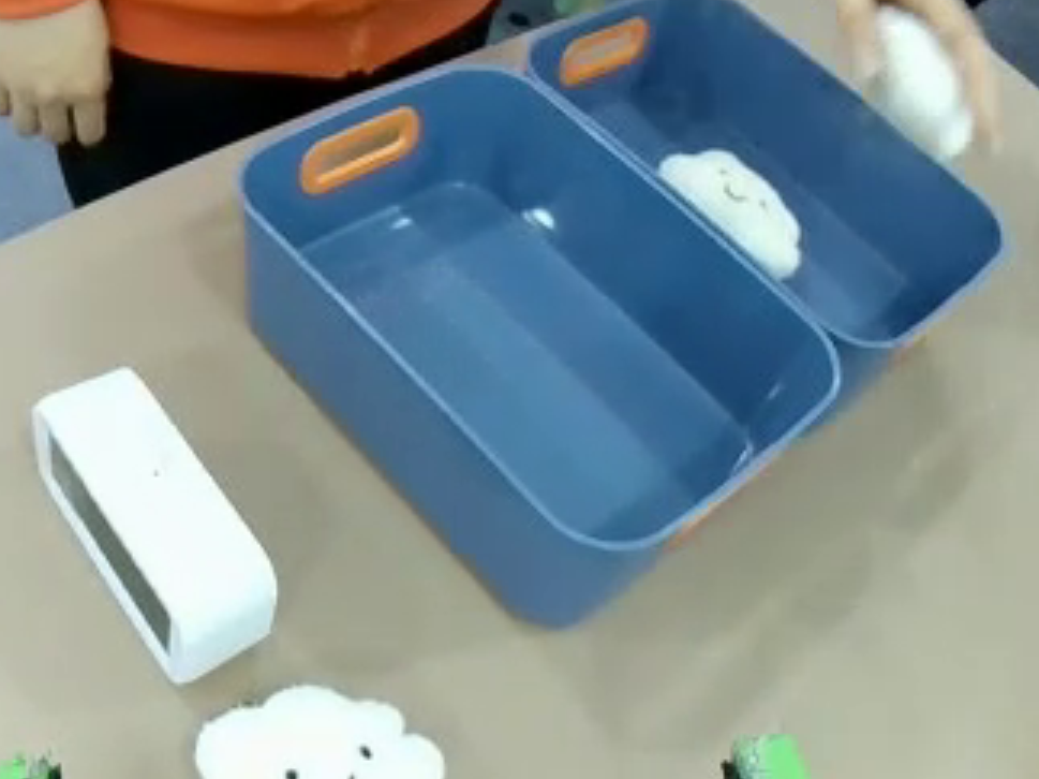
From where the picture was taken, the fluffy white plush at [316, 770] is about 45.1 cm away.
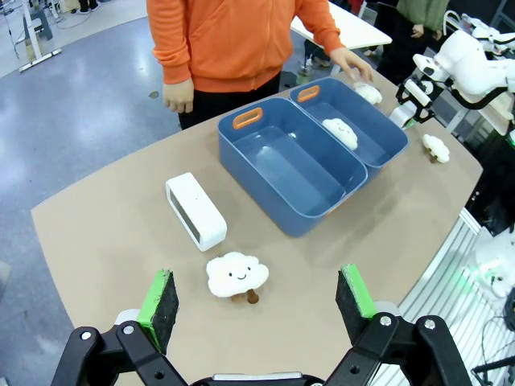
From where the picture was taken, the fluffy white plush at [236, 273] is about 45.1 cm away.
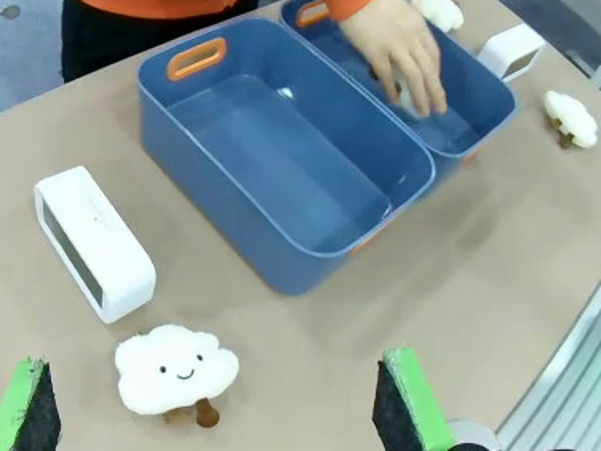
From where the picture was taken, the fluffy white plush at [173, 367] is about 45.0 cm away.
